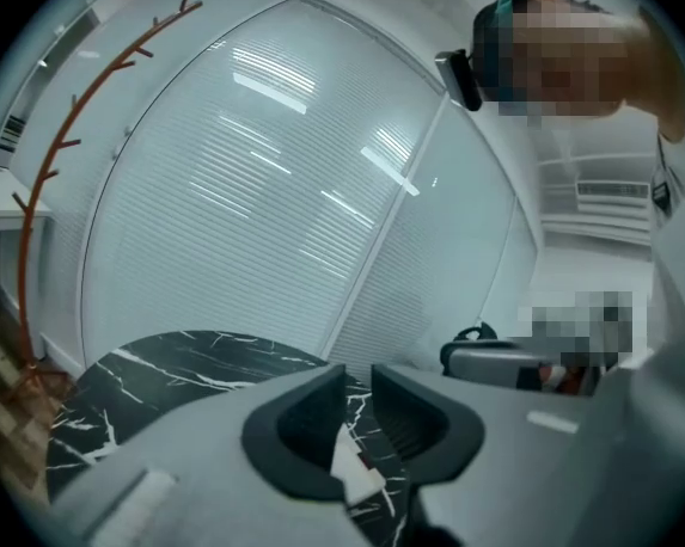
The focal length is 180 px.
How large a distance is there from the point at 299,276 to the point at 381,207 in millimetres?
473

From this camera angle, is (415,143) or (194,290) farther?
(415,143)

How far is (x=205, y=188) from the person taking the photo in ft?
1.755

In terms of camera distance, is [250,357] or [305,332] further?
[305,332]

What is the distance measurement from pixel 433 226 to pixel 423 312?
0.488 metres

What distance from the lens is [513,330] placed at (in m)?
1.676

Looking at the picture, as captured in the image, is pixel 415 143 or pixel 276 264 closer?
pixel 276 264

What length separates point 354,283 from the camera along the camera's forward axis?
772 mm

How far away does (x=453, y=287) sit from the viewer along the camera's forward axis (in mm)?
1041

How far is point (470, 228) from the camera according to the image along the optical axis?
1.028 meters

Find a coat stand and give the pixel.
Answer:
(32, 200)

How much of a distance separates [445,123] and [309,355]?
1.516 metres

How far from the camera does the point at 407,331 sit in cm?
94.1

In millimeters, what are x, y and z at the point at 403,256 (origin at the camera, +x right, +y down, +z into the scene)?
(298, -86, 851)

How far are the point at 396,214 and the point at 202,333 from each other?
0.913 meters

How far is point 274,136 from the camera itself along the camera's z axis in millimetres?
584

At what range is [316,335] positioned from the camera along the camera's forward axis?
2.495 feet

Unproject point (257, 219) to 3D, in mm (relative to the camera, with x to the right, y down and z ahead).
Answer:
(-313, -202, 620)
